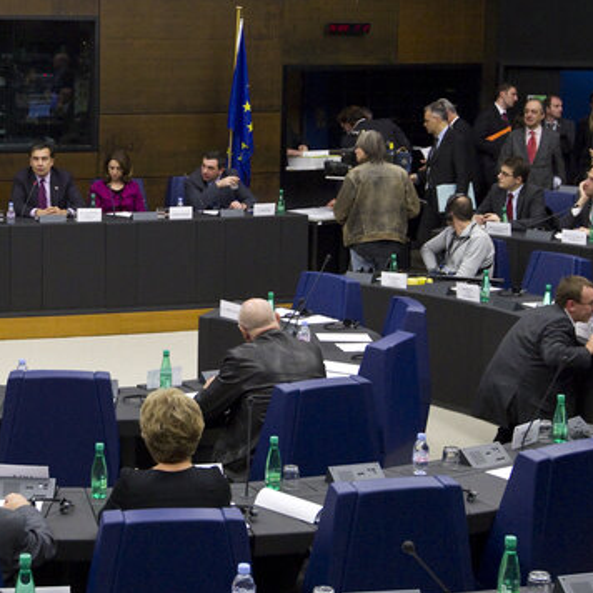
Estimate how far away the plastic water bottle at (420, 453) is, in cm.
535.5
